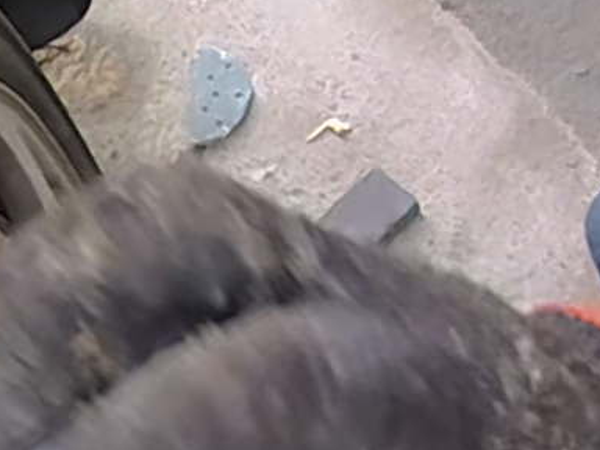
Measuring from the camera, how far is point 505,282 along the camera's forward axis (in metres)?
0.957

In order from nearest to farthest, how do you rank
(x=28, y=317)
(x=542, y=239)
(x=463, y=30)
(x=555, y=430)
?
(x=28, y=317)
(x=555, y=430)
(x=542, y=239)
(x=463, y=30)

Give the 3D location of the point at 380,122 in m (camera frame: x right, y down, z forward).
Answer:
(0.099, -0.125, 1.073)

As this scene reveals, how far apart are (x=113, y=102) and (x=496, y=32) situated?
1.601 feet

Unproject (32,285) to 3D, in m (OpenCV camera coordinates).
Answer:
(-0.039, 0.009, 0.134)

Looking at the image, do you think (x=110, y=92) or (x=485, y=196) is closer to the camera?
(x=485, y=196)

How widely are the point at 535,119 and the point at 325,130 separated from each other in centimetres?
25.5

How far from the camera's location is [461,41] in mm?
1107

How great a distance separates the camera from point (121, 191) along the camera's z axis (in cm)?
14.2

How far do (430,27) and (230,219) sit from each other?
1.028m

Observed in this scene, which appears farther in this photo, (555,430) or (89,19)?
(89,19)

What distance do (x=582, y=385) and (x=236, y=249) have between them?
0.077 meters

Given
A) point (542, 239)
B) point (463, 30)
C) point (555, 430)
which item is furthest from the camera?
point (463, 30)

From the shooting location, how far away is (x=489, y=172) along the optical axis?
102.5 cm

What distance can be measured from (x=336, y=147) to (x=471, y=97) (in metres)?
0.178

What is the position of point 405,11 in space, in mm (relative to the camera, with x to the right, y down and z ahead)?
(137, -276, 1140)

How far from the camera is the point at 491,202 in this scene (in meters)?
1.008

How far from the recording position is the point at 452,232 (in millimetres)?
992

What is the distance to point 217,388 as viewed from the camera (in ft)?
0.360

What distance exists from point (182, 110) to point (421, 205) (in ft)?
1.048

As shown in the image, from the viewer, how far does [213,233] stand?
0.142 meters

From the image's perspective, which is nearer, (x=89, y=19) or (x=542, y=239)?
(x=542, y=239)

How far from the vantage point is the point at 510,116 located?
105.8 cm
